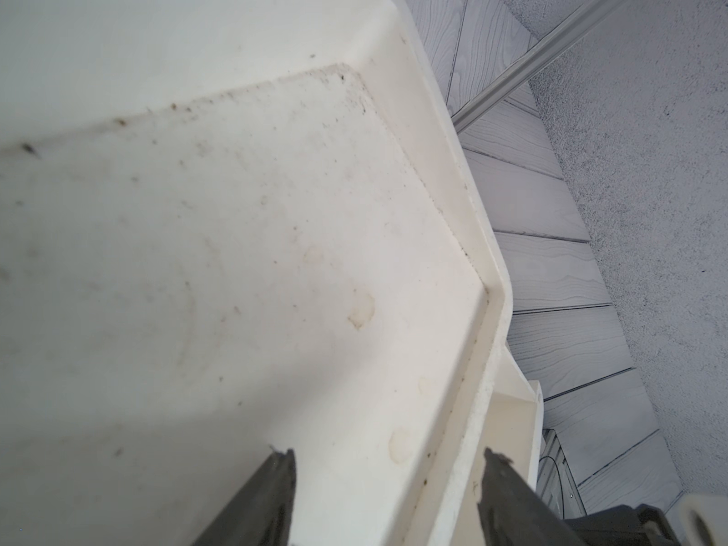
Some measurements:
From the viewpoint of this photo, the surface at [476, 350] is 17.5 cm away.
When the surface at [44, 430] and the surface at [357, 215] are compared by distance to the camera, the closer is the surface at [44, 430].
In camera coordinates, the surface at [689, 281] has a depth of 50.5 cm.
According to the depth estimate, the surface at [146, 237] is 9.0 cm from the camera.
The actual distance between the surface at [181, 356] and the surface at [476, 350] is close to 14.8 cm.
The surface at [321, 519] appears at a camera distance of 10.2 cm.
